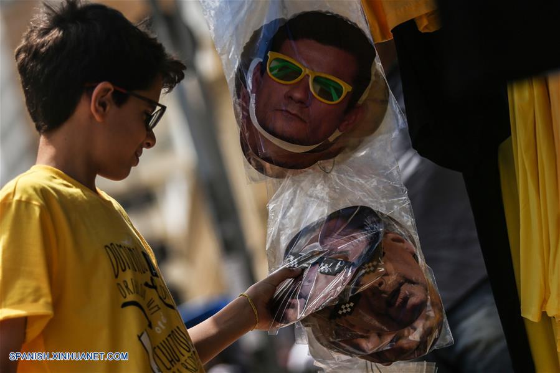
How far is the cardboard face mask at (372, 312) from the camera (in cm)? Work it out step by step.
Endpoints: (412, 244), (319, 343)
Actual size ≈ 21.8 cm
Size in pixels = sqrt((412 - 319)^2 + (343 - 244)^2) = 136 px
Focal length ≈ 2460 px
Distance from the camera = focal length * actual size / size in pixels = 2460 * 21.8 / 136 = 394.3 cm
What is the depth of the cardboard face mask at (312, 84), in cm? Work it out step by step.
Endpoints: (306, 11), (306, 168)
Actual size ≈ 25.4 cm
Size in pixels = 168 - 11 = 157 px
Distance from the camera = focal length * actual size / size in pixels = 2460 * 25.4 / 157 = 398.0 cm
